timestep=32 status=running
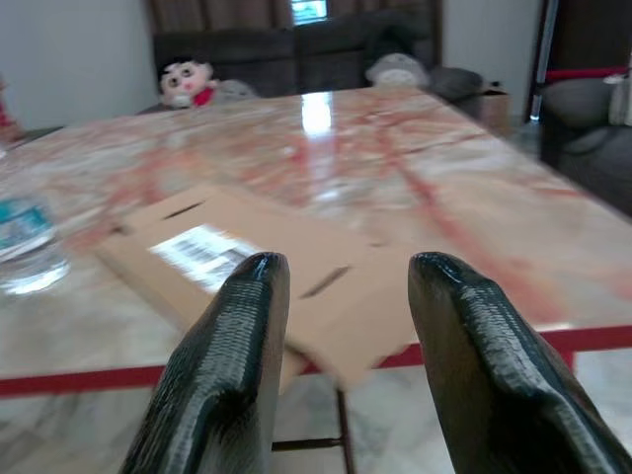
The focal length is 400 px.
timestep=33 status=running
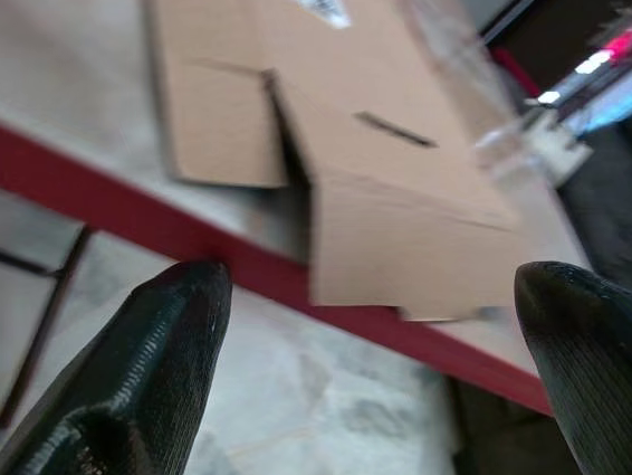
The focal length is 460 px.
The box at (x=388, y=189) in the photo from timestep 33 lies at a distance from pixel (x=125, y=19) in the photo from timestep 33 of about 7.4 centimetres.
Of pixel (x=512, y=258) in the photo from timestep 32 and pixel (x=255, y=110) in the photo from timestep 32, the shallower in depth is pixel (x=512, y=258) in the photo from timestep 32.
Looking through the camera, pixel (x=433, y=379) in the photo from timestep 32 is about 8.6 centimetres away.
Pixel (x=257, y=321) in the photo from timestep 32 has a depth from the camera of 6.5 centimetres.
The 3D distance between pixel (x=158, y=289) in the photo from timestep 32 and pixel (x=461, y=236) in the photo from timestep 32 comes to 23.2 centimetres.
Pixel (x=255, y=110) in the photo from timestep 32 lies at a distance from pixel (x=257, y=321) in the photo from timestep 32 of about 84.2 centimetres.
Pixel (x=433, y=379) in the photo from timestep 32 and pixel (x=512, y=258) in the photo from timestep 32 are 22.6 centimetres apart.
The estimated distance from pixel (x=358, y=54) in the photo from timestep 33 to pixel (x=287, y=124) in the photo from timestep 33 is 9.3 centimetres.
